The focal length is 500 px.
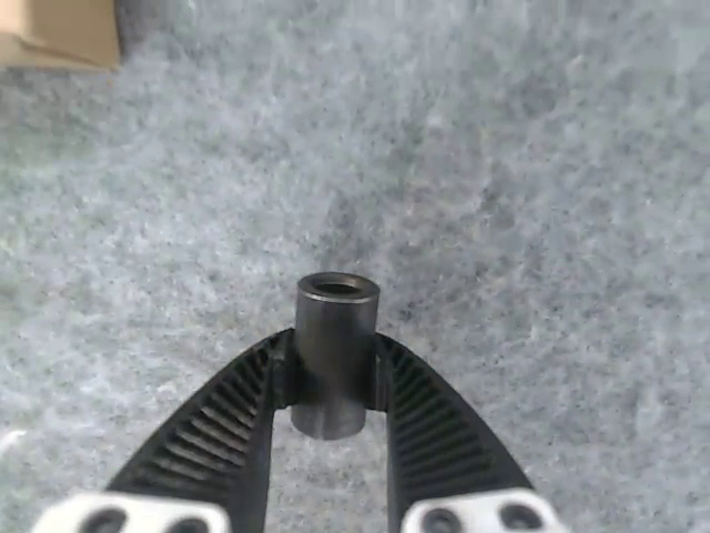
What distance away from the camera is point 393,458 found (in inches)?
3.54

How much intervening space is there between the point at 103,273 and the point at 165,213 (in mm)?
24

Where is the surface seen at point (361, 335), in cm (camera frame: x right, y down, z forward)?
(-0.1, 1.6, 11.3)

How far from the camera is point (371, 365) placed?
0.118m

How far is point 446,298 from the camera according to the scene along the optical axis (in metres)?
0.136

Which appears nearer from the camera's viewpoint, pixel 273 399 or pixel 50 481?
pixel 273 399

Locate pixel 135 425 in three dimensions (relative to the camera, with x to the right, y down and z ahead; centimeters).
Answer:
(-6.6, 4.5, 14.4)

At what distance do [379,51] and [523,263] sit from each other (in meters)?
0.065

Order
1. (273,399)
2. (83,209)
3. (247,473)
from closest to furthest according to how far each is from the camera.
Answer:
(247,473) < (273,399) < (83,209)

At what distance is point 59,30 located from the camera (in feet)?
0.321

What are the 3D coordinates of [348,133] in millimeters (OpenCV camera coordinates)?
(-4, -34, 126)

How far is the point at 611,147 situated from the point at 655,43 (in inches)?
1.01

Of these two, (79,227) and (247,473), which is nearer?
(247,473)

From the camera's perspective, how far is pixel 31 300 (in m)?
0.135

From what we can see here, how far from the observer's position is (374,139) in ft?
0.414

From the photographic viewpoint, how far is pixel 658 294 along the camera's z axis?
13.6cm

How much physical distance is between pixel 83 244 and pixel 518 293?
11.7 centimetres

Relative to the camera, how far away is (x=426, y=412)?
0.100 m

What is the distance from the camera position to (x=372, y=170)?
128 mm

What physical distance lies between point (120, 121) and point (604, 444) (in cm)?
15.9

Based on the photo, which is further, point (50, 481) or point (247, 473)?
point (50, 481)

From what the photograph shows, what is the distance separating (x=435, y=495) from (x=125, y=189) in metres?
0.105

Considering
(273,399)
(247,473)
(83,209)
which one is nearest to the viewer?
(247,473)
